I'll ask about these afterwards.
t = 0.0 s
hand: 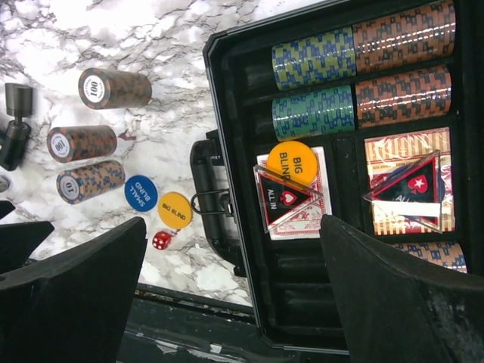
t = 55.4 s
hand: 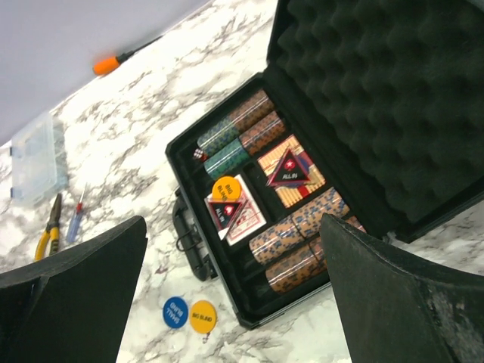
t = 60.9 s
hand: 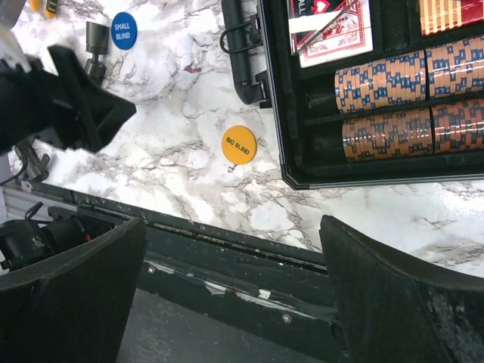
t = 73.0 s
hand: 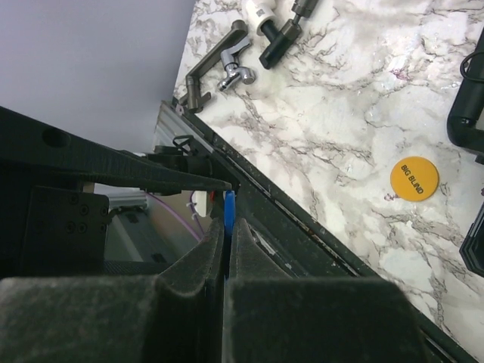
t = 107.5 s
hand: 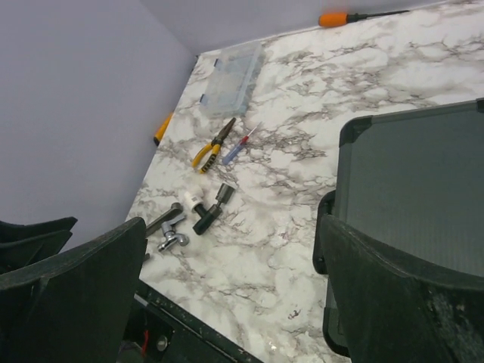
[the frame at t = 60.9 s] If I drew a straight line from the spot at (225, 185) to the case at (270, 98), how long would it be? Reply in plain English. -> I'd say 14.3 cm.
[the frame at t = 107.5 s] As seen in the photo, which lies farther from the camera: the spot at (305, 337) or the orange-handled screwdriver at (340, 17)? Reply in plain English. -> I think the orange-handled screwdriver at (340, 17).
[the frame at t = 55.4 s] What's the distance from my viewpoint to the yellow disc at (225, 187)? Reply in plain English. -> I'd estimate 46.2 cm.
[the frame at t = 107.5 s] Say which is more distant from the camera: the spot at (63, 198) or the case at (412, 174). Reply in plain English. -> The more distant is the spot at (63, 198).
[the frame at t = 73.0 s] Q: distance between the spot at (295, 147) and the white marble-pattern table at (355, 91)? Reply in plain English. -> They're about 11.6 cm apart.
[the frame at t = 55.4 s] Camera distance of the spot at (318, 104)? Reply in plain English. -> The depth is 39.5 cm.
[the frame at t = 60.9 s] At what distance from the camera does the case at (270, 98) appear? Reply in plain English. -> It's roughly 28.6 cm from the lens.
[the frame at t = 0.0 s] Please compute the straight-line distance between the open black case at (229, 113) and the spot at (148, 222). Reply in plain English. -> Somewhere around 19.8 cm.
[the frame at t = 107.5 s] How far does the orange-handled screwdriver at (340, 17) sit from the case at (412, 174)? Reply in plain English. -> The distance is about 46.4 cm.
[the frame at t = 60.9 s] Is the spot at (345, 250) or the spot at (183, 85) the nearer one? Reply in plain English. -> It's the spot at (345, 250).
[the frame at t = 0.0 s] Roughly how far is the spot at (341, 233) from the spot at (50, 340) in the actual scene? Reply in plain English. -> ~9.9 cm
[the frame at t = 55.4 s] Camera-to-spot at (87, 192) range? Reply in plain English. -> It's roughly 63.9 cm from the lens.
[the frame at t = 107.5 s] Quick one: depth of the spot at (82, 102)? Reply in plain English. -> The depth is 78.0 cm.
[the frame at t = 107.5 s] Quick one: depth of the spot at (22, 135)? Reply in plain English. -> 69.0 cm, roughly.
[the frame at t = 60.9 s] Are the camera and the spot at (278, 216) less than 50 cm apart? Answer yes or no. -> yes
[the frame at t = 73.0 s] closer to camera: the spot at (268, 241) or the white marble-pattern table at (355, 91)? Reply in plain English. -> The white marble-pattern table at (355, 91) is nearer.
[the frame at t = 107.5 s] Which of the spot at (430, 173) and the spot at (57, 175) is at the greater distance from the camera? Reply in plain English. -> The spot at (57, 175) is farther.
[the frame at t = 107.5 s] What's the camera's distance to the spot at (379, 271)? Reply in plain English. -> Approximately 8.4 cm.
